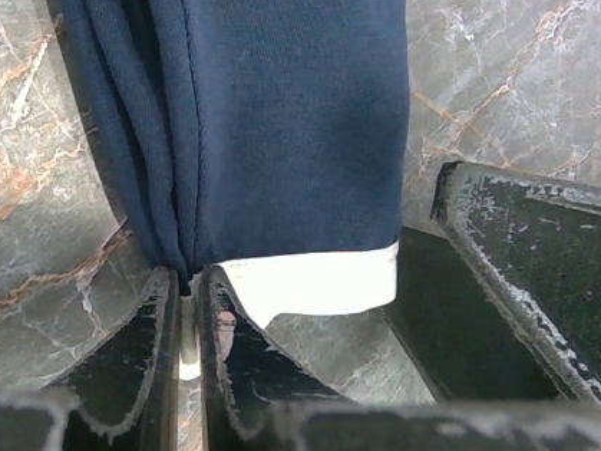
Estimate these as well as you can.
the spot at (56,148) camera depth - 12.5 centimeters.
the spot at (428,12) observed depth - 18.9 centimeters.
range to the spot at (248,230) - 15.0 centimeters.
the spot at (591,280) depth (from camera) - 11.6 centimeters.
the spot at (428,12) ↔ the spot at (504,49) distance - 4.0 centimeters.
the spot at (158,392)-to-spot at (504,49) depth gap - 13.7 centimeters.
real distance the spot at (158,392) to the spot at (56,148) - 6.8 centimeters.
